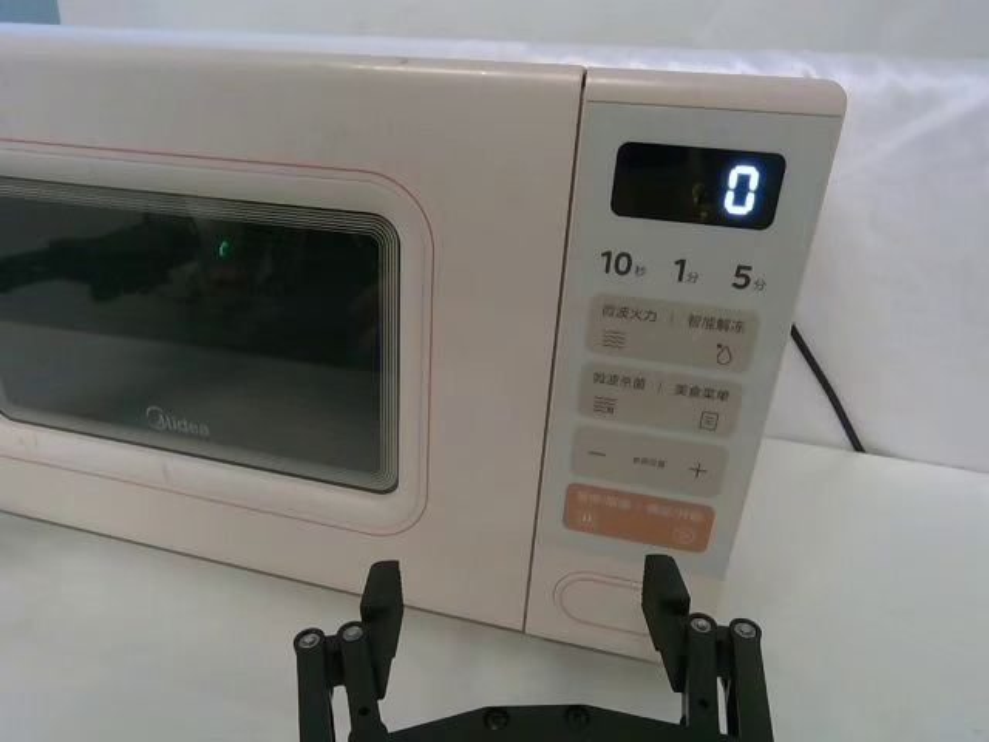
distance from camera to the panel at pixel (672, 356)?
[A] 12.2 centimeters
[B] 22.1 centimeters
[B] 22.1 centimeters
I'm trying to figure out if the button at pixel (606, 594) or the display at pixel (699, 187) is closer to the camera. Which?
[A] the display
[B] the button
[A] the display
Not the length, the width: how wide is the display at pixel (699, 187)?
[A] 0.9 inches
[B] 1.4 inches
[A] 0.9 inches
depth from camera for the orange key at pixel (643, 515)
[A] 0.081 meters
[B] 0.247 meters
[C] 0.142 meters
[B] 0.247 meters
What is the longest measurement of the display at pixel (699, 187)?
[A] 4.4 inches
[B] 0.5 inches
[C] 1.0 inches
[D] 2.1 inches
[D] 2.1 inches
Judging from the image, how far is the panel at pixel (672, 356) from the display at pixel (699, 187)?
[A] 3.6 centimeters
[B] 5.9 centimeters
[B] 5.9 centimeters
